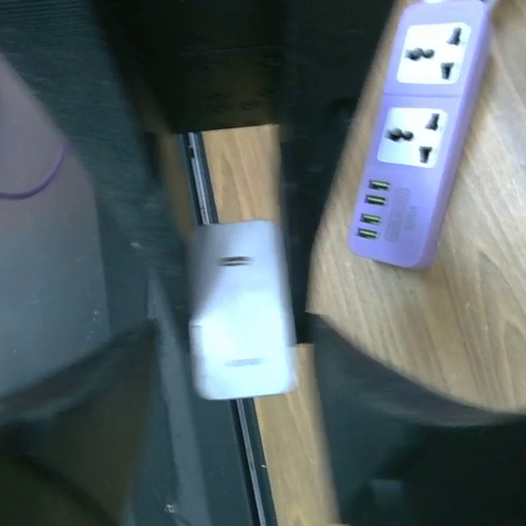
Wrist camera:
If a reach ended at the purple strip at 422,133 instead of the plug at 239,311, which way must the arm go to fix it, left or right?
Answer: left
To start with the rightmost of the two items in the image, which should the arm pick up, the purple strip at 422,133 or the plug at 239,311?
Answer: the purple strip
